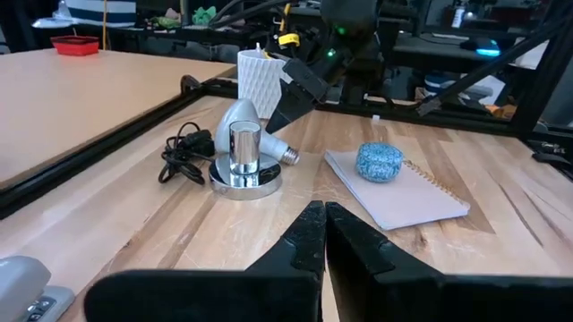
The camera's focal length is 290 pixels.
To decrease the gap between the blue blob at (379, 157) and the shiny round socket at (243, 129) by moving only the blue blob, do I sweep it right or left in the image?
left
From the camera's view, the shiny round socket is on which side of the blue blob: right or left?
left
